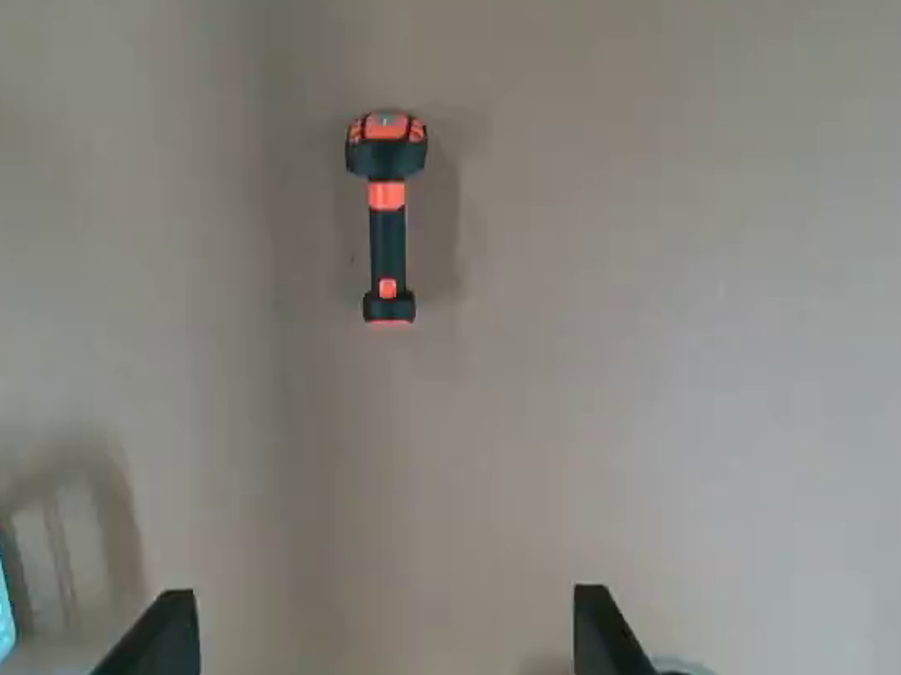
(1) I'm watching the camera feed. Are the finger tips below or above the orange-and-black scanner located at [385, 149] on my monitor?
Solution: Below
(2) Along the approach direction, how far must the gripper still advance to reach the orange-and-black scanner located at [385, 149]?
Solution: Around 394mm
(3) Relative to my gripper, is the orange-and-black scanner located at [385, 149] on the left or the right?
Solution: Left
